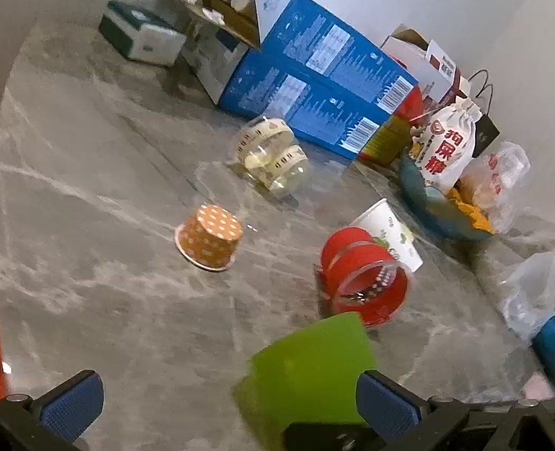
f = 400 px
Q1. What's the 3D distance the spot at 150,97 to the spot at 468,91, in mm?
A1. 906 millimeters

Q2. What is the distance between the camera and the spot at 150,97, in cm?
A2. 47.0 centimeters

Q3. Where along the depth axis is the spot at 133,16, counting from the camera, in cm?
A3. 52.4 centimeters

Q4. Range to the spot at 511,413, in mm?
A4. 80 millimeters

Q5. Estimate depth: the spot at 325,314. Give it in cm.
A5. 32.9 centimeters

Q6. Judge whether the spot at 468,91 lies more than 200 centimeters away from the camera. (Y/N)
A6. N

